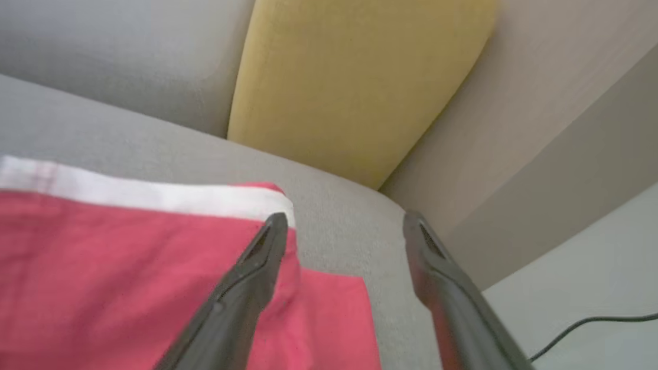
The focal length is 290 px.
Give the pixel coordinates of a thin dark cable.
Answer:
(611, 318)

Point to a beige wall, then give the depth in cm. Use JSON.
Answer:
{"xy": [582, 79], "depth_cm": 30.3}

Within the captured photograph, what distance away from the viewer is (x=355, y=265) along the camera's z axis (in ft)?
1.014

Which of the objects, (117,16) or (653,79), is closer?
(653,79)

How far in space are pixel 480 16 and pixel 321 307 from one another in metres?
0.392

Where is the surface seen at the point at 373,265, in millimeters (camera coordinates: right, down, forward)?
(50, 91, 323)

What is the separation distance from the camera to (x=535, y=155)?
0.333 metres

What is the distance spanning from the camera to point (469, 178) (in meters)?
0.416

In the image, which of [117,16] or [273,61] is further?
[117,16]

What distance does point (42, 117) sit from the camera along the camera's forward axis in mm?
277

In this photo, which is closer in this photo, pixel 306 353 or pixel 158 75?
pixel 306 353

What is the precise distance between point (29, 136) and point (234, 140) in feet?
0.876

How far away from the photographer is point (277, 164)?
1.346 ft

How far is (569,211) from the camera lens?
15.32 inches

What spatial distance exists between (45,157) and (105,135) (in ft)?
0.199

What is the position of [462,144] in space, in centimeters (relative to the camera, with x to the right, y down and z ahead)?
(20.7, -6.2, 44.4)

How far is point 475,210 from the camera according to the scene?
0.395 meters

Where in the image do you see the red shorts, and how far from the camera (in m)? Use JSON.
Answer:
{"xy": [109, 274], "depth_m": 0.179}

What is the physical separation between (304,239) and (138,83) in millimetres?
350

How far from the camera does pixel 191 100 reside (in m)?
0.474
